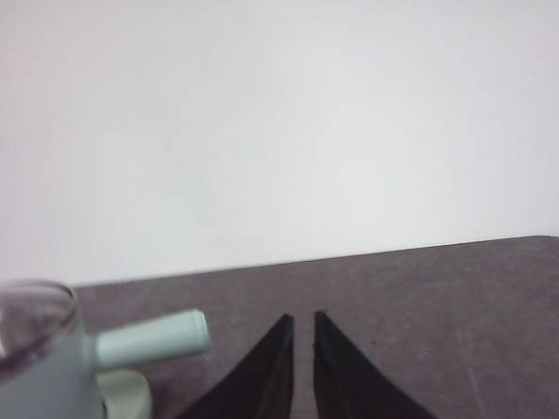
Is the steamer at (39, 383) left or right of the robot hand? Left, judging by the image.
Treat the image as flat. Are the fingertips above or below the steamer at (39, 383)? In the image, the fingertips are above the steamer at (39, 383).
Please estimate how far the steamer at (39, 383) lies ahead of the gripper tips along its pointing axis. About 9.6 cm.
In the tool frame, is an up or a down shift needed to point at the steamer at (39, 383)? Move down.
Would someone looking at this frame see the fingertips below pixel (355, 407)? No.
